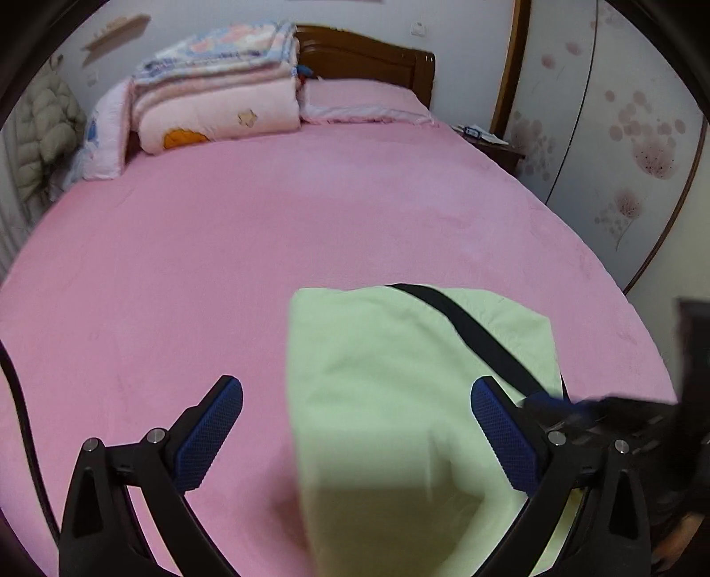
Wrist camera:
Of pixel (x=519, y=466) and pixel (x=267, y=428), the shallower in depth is pixel (x=519, y=466).
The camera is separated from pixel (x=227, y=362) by 25.0 centimeters.
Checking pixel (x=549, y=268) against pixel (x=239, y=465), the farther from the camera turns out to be pixel (x=549, y=268).
